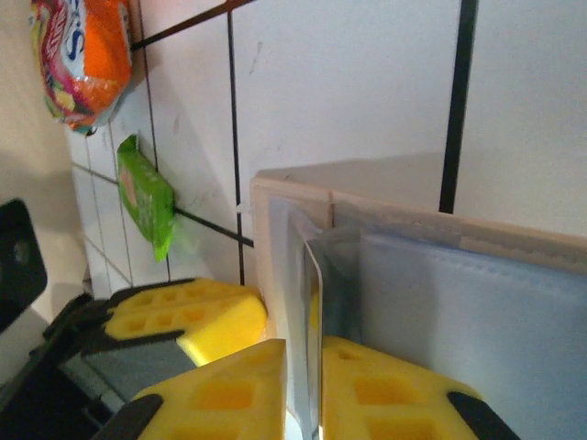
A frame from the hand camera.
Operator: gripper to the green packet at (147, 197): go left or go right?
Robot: Left
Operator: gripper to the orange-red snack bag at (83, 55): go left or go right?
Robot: Left
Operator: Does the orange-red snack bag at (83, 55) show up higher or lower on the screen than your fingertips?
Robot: Higher
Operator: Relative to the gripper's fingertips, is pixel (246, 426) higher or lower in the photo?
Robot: Lower
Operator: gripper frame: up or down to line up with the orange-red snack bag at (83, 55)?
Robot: Up
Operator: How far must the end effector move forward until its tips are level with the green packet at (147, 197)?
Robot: 136mm
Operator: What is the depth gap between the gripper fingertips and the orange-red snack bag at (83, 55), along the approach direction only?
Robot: 151mm
